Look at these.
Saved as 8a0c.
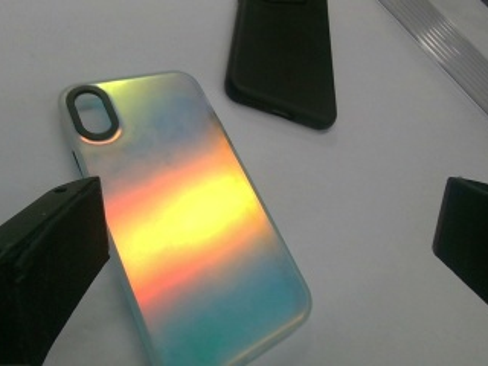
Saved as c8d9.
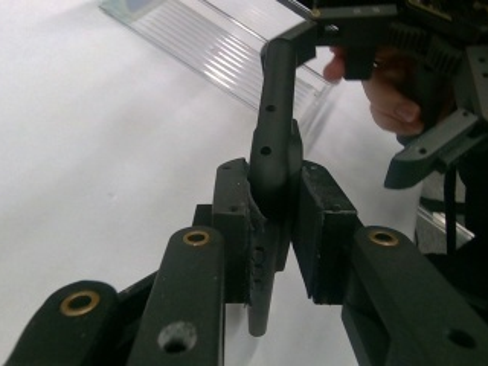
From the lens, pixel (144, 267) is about 225mm away.
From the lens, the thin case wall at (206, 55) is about 364mm away.
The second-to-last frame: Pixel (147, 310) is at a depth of 133mm.
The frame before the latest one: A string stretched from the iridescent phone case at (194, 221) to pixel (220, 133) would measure 56mm.
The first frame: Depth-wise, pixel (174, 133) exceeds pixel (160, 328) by 45mm.
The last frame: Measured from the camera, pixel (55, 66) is 285mm away.
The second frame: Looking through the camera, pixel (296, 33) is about 188mm away.
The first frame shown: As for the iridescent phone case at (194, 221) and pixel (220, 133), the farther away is pixel (220, 133).
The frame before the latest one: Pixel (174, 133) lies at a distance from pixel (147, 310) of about 90mm.
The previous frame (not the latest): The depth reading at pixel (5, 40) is 168mm.
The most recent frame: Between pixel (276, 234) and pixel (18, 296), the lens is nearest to pixel (276, 234).
